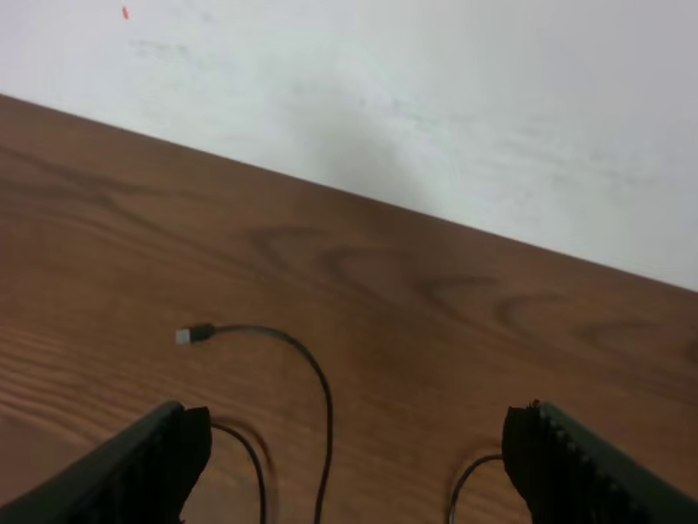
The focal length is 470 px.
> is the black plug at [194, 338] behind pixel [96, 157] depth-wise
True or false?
false
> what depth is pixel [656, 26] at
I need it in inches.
14.1 inches
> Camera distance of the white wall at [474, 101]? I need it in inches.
17.7 inches
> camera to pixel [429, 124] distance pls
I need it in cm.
48.5 centimeters
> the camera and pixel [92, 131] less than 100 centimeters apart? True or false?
true
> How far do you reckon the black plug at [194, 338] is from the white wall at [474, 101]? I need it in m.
0.358 meters
